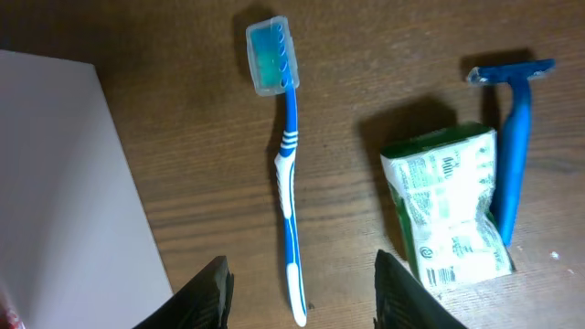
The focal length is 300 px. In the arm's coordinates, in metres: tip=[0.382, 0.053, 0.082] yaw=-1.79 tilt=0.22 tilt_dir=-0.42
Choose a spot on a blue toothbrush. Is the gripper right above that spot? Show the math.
Blue toothbrush: at (288, 174)
Where the gripper would land: (284, 194)
Gap right in the image ~ 0.002 m
Gap up in the image ~ 0.012 m
Image right, in the arm's axes = (cos(yaw), sin(yaw)) = (cos(-1.79), sin(-1.79)) = (-0.217, -0.976)
Image up, in the arm's axes = (-sin(yaw), cos(yaw)) = (0.976, -0.217)
Move = gap right * image right + gap up * image up = 0.002 * (-0.217, -0.976) + 0.012 * (0.976, -0.217) = (0.011, -0.005) m
Target = tip + move = (0.382, 0.053) + (0.011, -0.005) = (0.393, 0.048) m
Distance to move = sqrt(0.011**2 + (-0.005)**2) = 0.012 m
Lined up (within 0.02 m)? 0.012 < 0.02, so yes
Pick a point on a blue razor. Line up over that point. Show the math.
Blue razor: at (511, 155)
Where the gripper would land: (284, 194)
Gap right in the image ~ 0.129 m
Gap up in the image ~ 0.024 m
Image right, in the arm's axes = (cos(yaw), sin(yaw)) = (cos(-1.79), sin(-1.79)) = (-0.217, -0.976)
Image up, in the arm's axes = (-sin(yaw), cos(yaw)) = (0.976, -0.217)
Move = gap right * image right + gap up * image up = 0.129 * (-0.217, -0.976) + 0.024 * (0.976, -0.217) = (-0.005, -0.131) m
Target = tip + move = (0.382, 0.053) + (-0.005, -0.131) = (0.377, -0.078) m
Distance to move = sqrt((-0.005)**2 + (-0.131)**2) = 0.131 m
Already lined up (within 0.02 m)? 0.131 >= 0.02, so no
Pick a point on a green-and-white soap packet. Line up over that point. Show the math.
Green-and-white soap packet: at (448, 215)
Where the gripper would land: (284, 194)
Gap right in the image ~ 0.086 m
Gap up in the image ~ -0.006 m
Image right, in the arm's axes = (cos(yaw), sin(yaw)) = (cos(-1.79), sin(-1.79)) = (-0.217, -0.976)
Image up, in the arm's axes = (-sin(yaw), cos(yaw)) = (0.976, -0.217)
Move = gap right * image right + gap up * image up = 0.086 * (-0.217, -0.976) + (-0.006) * (0.976, -0.217) = (-0.025, -0.083) m
Target = tip + move = (0.382, 0.053) + (-0.025, -0.083) = (0.357, -0.030) m
Distance to move = sqrt((-0.025)**2 + (-0.083)**2) = 0.087 m
Already lined up (within 0.02 m)? 0.087 >= 0.02, so no
